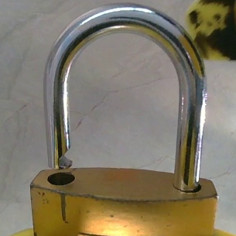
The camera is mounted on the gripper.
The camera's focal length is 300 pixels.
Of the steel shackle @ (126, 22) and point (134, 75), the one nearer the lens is the steel shackle @ (126, 22).
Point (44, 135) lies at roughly 278mm from the camera.
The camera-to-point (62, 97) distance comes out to 86mm.
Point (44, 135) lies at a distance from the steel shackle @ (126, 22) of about 216mm.
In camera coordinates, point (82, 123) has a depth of 290mm.
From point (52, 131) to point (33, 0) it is 301mm.
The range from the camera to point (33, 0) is 346mm.
